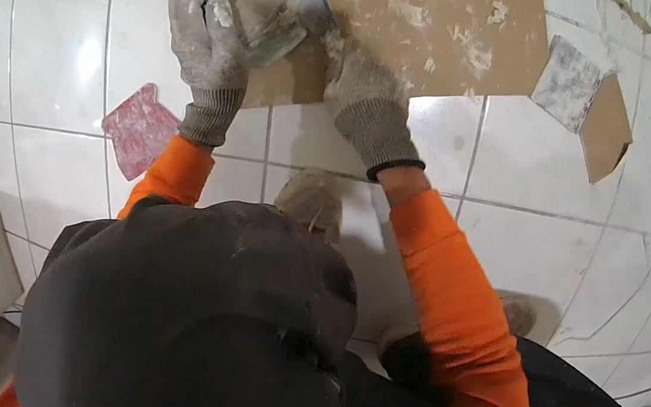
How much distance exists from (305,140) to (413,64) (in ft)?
0.62

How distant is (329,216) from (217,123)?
212 millimetres

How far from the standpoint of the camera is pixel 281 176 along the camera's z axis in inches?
21.34

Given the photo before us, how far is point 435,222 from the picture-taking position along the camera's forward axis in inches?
14.05

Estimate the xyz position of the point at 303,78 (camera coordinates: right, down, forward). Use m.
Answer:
(-0.027, -0.168, 0.472)

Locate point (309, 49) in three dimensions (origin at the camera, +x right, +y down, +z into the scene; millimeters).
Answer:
(-17, -202, 451)

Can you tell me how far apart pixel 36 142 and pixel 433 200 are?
0.74 meters

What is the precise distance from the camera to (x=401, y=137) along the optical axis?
0.38 meters

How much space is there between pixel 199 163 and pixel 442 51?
0.34 m

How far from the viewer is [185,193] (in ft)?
1.19

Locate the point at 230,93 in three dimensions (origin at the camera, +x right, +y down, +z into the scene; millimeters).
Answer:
(-95, -113, 352)

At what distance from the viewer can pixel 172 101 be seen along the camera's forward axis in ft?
1.69

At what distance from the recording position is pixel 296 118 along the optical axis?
1.665 ft

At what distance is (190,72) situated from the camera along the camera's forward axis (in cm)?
32.2

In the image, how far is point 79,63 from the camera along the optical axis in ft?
1.63

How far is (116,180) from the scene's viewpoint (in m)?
0.57

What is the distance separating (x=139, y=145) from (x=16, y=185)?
40.6 cm
